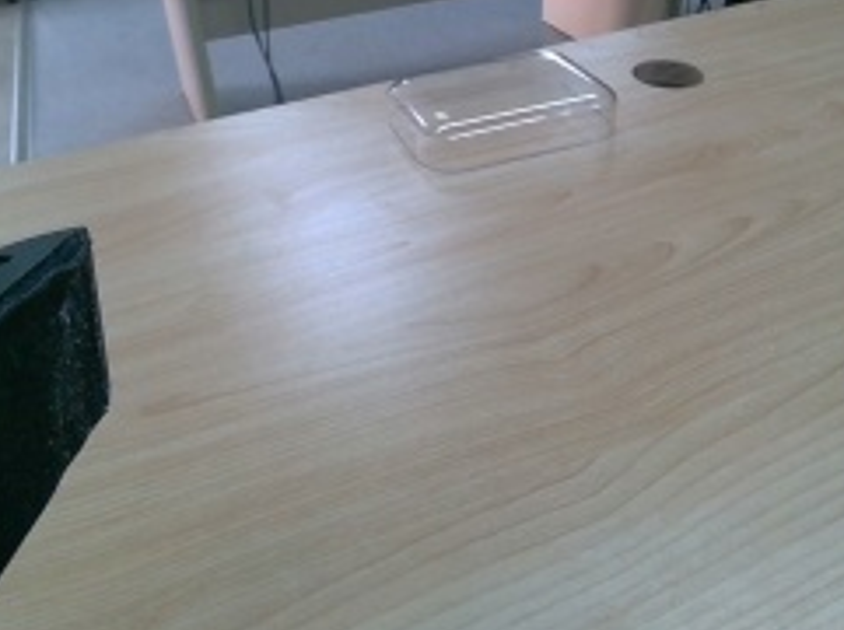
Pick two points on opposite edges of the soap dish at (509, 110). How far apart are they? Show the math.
Real span ≈ 13.5 cm
Opposite edges: (396, 133), (605, 87)
Span in the image = √((605 - 396)² + (133 - 87)²) = 214 px
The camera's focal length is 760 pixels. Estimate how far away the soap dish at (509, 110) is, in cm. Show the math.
Distance from the camera = focal length × real span / span in the image = 760 × 13.5 / 214 = 47.9 cm
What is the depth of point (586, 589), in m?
0.24
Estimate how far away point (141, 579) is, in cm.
24.9
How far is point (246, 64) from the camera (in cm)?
177.5
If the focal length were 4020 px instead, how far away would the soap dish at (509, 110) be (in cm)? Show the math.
Distance from the camera = focal length × real span / span in the image = 4020 × 13.5 / 214 = 253.6 cm
